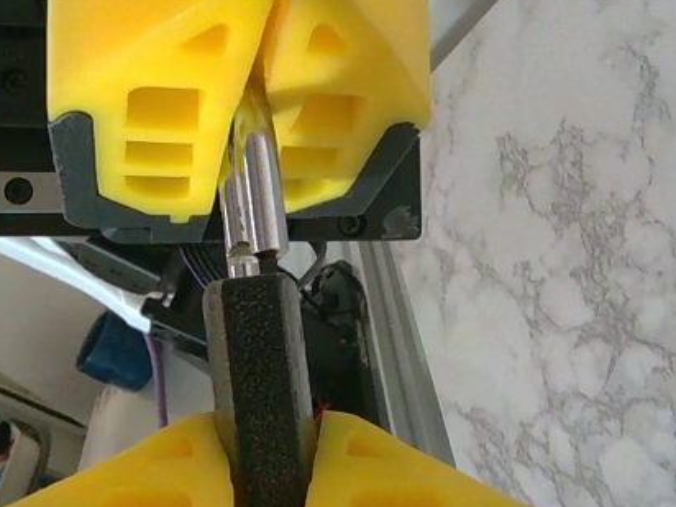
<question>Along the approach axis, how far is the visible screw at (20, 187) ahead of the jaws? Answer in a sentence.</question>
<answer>The forward distance from the fingertips along the gripper's pointing direction to the visible screw at (20, 187) is 0.061 m.</answer>
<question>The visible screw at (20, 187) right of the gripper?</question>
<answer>nope</answer>
